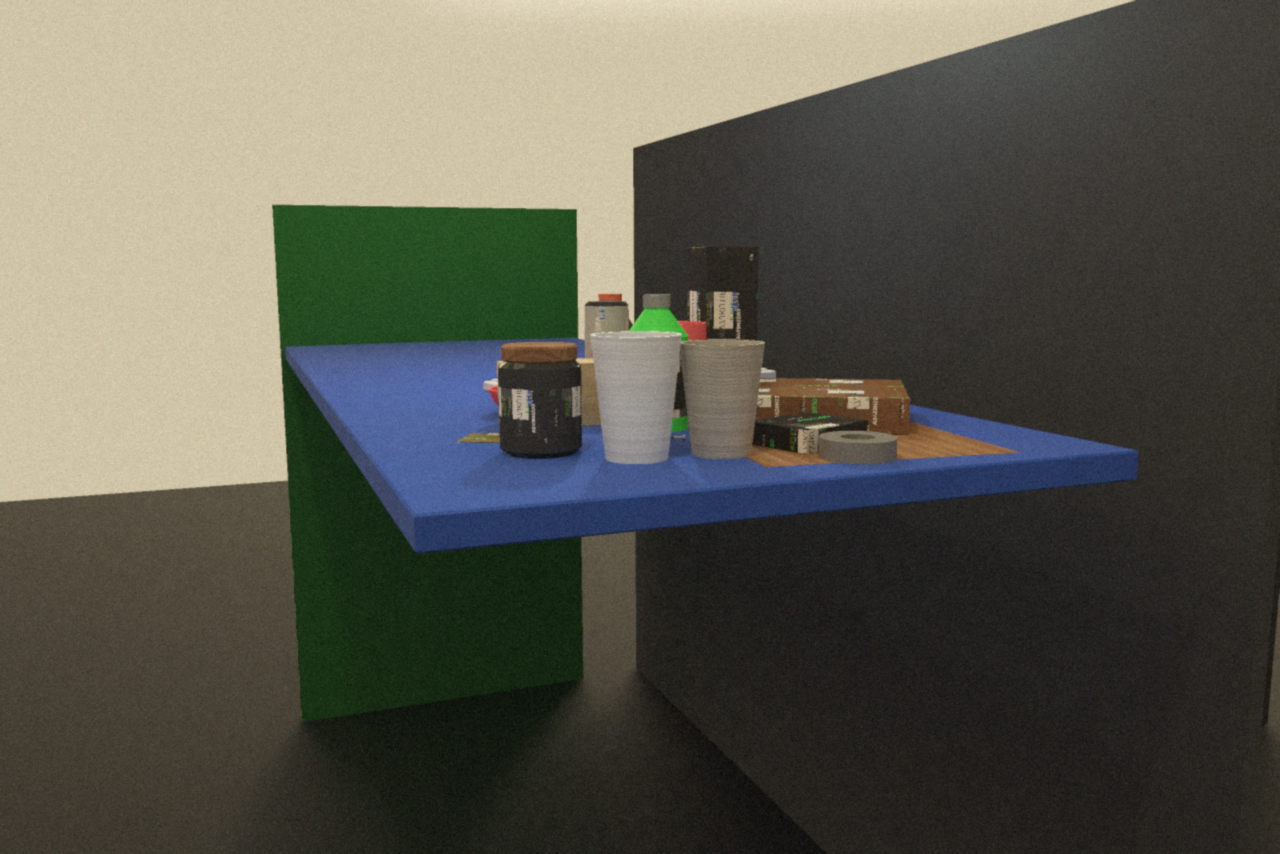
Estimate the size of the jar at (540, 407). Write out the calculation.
Physical size ≈ 10.6 cm
Edge pixels: (540, 342), (540, 458)
Size in pixels = 458 - 342 = 116 px
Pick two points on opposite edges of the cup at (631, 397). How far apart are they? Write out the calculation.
Physical size ≈ 6.8 cm
Edge pixels: (598, 397), (674, 397)
Size in pixels = 674 - 598 = 76 px
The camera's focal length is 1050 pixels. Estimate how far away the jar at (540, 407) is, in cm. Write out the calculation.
Depth = focal length × physical size / size in pixels = 1050 × 10.6 / 116 = 95.9 cm
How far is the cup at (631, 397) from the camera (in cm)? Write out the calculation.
Depth = focal length × physical size / size in pixels = 1050 × 6.8 / 76 = 93.9 cm
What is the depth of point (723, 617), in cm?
228.8
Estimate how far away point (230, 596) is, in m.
3.46
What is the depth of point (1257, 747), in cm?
110.6
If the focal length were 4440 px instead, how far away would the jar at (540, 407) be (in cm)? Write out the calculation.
Depth = focal length × physical size / size in pixels = 4440 × 10.6 / 116 = 405.7 cm
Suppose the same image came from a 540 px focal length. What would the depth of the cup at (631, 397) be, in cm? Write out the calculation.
Depth = focal length × physical size / size in pixels = 540 × 6.8 / 76 = 48.3 cm
